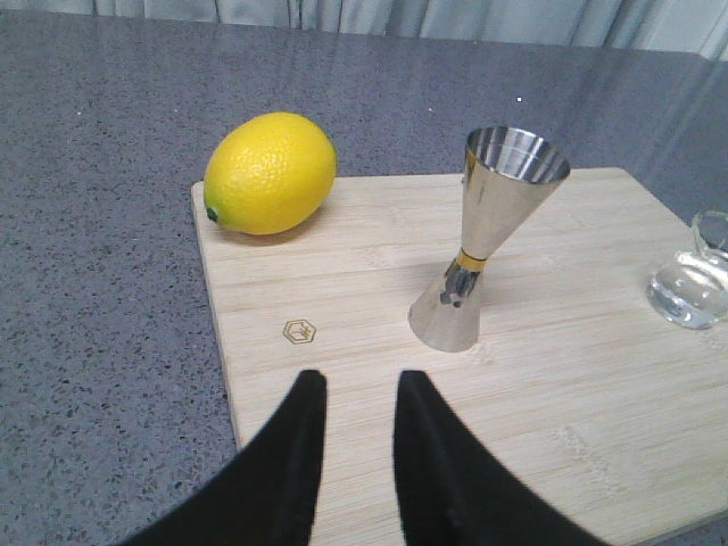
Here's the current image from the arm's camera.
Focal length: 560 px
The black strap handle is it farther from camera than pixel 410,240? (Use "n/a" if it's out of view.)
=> n/a
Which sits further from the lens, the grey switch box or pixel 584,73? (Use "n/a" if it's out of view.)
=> n/a
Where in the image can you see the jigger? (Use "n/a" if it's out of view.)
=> 485,256
